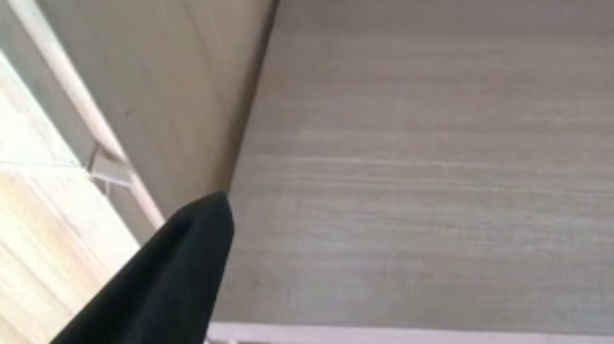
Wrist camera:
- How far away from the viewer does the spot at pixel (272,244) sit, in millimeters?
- 447mm
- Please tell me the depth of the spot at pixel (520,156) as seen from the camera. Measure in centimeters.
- 46.7cm
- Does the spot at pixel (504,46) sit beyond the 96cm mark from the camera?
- No
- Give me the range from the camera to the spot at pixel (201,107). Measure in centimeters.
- 47.5cm
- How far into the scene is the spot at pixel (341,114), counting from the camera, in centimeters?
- 51.5cm
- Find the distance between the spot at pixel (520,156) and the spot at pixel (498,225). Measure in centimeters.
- 6.5cm
